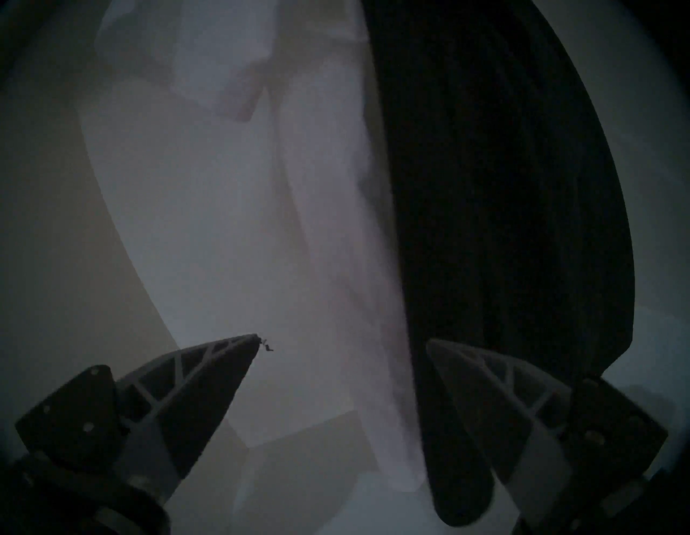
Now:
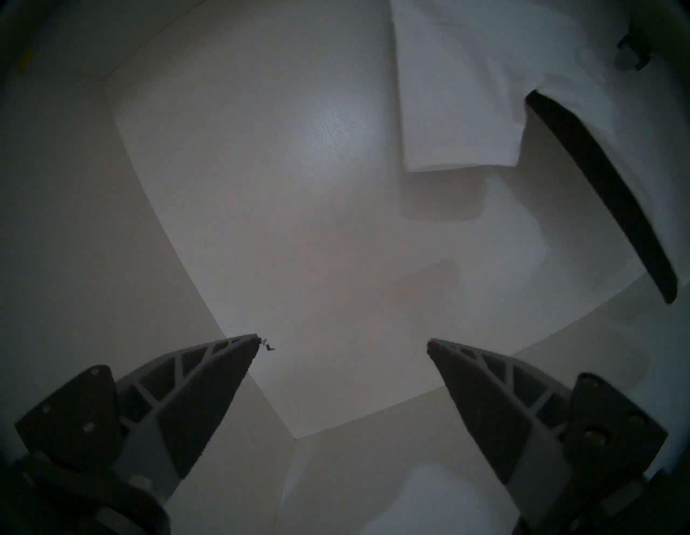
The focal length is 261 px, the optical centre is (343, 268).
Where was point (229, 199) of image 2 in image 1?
[184, 201]
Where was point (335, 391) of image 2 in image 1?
[288, 400]
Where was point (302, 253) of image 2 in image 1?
[257, 260]
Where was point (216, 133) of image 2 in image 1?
[176, 133]
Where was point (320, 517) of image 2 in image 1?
[271, 524]
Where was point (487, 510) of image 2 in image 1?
[435, 515]
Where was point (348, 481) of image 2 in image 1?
[299, 489]
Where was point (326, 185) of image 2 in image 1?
[284, 194]
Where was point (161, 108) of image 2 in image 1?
[123, 105]
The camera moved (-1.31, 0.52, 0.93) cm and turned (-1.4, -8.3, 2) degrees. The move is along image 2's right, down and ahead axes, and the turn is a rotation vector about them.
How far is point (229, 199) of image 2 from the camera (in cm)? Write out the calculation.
Same point in image 1: (184, 201)
Lens distortion: too large to triangulate
Depth by eye ~ 48.9 cm
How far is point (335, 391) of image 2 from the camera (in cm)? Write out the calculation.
Same point in image 1: (288, 400)
Lens distortion: small
Corrected for the turn = (288, 400) rotated by (1.4, 8.3, -2) degrees = (331, 391)
Shift in x = 331 - 335 = -4 px, too small to triangulate
Depth by eye ~ 58.4 cm
